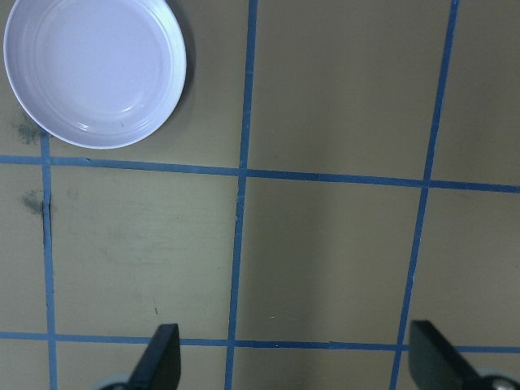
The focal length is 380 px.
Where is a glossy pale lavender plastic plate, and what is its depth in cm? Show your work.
Position in the image: (96, 67)
Edges: (7, 74), (184, 74)
Apparent size = 184 − 7 = 177 px
Physical size ≈ 19.3 cm
Depth = focal length × physical size / apparent size = 380 × 19.3 / 177 = 41.4 cm
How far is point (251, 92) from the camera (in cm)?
45.6
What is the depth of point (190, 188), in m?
0.474
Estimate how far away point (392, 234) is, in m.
0.503
